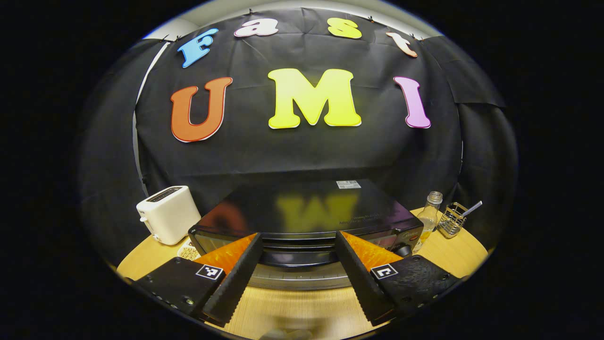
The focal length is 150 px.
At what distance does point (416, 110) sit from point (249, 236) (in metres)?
0.81

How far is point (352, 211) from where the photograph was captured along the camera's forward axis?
8.14 inches

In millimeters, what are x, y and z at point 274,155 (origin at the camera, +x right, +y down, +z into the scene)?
(-97, -75, 542)

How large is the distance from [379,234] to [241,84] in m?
0.70

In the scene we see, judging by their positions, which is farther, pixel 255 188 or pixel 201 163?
pixel 201 163

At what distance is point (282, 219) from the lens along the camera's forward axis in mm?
198

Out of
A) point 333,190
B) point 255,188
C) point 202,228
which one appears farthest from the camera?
point 255,188

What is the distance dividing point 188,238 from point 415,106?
1115 millimetres

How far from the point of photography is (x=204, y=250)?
0.17 m

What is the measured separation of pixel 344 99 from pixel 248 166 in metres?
0.48

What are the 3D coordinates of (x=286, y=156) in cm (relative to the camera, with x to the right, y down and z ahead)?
(-5.2, -7.1, 54.5)

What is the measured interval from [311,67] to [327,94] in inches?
6.93

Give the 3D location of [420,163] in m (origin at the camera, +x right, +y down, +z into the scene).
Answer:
(0.567, -0.052, 0.552)

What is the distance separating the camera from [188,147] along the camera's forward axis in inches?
19.63

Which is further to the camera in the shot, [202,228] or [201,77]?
[201,77]

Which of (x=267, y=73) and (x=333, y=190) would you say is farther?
(x=267, y=73)

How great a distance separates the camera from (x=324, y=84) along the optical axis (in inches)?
20.32

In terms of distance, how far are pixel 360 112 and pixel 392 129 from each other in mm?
160

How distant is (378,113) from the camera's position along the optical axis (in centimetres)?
51.3

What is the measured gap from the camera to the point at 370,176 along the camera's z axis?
1.825 ft

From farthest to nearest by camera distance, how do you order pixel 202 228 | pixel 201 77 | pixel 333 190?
pixel 201 77 → pixel 333 190 → pixel 202 228

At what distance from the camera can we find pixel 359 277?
2.79 inches

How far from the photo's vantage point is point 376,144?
0.54 meters
